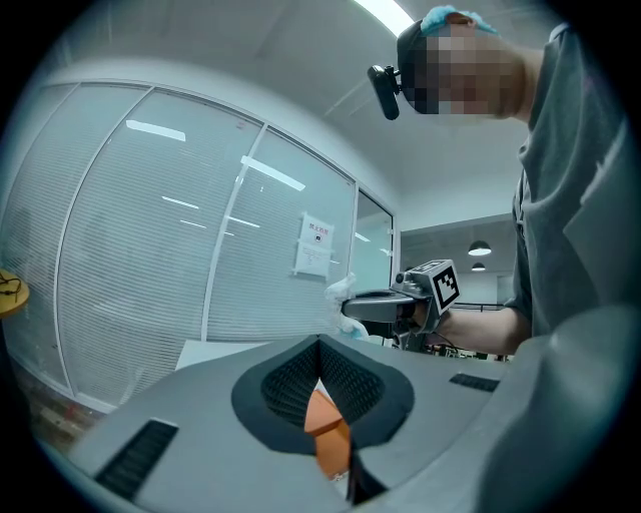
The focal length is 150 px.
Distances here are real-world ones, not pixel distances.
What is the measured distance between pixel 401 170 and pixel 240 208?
272.6cm

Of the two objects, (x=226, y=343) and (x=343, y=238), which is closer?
(x=226, y=343)

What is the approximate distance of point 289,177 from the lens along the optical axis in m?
1.12

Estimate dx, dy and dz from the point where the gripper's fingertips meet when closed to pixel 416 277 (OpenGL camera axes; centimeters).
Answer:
(15.0, 1.9, -11.7)

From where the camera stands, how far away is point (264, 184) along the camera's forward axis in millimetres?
991

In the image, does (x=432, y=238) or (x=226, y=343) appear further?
(x=432, y=238)

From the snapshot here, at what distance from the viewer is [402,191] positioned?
2.32 meters

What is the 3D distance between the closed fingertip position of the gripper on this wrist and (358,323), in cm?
11.0

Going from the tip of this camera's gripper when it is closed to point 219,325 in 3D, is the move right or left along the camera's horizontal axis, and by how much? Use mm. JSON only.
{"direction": "left", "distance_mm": 618}

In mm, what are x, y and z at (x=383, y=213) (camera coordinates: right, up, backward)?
(876, 608, -2020)

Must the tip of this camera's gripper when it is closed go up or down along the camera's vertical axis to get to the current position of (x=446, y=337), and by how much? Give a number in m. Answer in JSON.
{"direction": "down", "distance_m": 0.082}

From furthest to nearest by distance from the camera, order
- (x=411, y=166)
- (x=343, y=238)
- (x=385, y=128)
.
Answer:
(x=411, y=166) → (x=385, y=128) → (x=343, y=238)

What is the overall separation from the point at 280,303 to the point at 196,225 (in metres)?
0.73

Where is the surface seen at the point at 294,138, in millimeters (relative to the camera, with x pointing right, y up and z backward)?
(-235, 1046, -1131)

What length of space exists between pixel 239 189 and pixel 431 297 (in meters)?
1.11

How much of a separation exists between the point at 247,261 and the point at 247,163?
69.1 centimetres

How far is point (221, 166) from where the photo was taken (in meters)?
0.81

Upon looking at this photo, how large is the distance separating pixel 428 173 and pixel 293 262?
8.463 feet

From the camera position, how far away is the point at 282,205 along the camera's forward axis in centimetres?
107.1

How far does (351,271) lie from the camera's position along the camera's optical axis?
1.43 metres

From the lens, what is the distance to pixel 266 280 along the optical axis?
971 mm

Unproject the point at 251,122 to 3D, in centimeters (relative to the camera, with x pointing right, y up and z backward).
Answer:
(-56.8, 109.5, -92.9)

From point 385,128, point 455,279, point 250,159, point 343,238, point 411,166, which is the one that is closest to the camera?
point 455,279

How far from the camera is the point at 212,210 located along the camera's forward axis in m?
0.79

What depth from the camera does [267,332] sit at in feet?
3.09

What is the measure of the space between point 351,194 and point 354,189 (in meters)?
0.10

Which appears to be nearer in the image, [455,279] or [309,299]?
[455,279]
